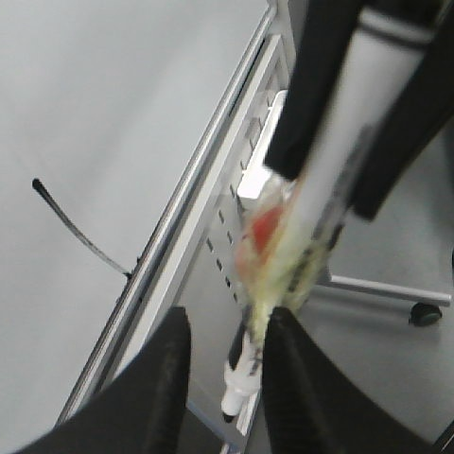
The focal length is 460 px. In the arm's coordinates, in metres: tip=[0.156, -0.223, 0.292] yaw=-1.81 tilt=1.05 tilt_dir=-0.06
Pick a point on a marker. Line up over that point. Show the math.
Marker: pixel (345, 141)
Spot straight below the gripper: (254, 381)
Error right in the picture ≈ 0.037 m
Error up in the picture ≈ 0.027 m
Picture right, in the arm's axes = (cos(yaw), sin(yaw)) = (cos(-1.81), sin(-1.81)) = (-0.237, -0.972)
Picture up, in the arm's axes = (-sin(yaw), cos(yaw)) = (0.972, -0.237)
Move = error right × picture right + error up × picture up = 0.037 × (-0.237, -0.972) + 0.027 × (0.972, -0.237) = (0.017, -0.042) m
New position = tip + move = (0.156, -0.223) + (0.017, -0.042) = (0.173, -0.265) m
Distance to move = √(0.017² + (-0.042)²) = 0.045 m
Lined up before moving (within 0.02 m)? 0.045 ≥ 0.02, so no
